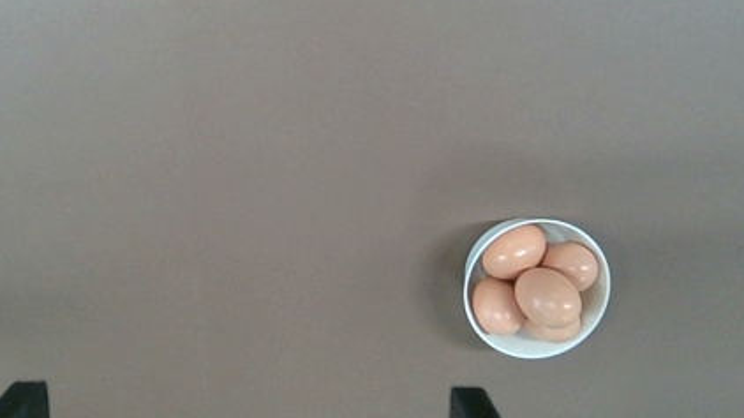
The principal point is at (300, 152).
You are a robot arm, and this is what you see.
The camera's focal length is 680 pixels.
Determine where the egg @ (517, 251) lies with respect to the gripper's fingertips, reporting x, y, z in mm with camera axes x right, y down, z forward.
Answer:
(183, 19, 378)
